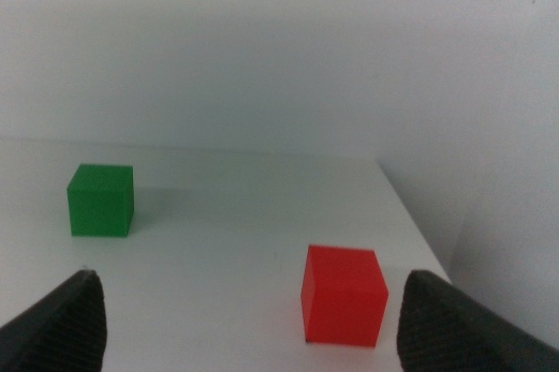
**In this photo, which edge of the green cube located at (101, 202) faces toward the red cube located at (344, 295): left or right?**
right

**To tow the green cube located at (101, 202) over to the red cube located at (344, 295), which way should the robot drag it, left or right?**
right

